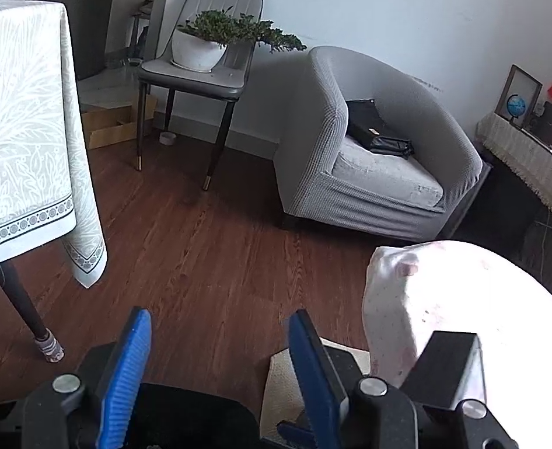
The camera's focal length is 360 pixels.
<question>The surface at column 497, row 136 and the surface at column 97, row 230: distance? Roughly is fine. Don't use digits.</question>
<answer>One hundred eighty-six centimetres</answer>
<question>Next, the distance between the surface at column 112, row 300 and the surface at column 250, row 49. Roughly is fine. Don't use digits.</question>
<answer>One hundred twenty centimetres</answer>
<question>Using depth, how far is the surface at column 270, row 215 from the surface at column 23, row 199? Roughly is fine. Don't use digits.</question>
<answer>One hundred fifteen centimetres</answer>
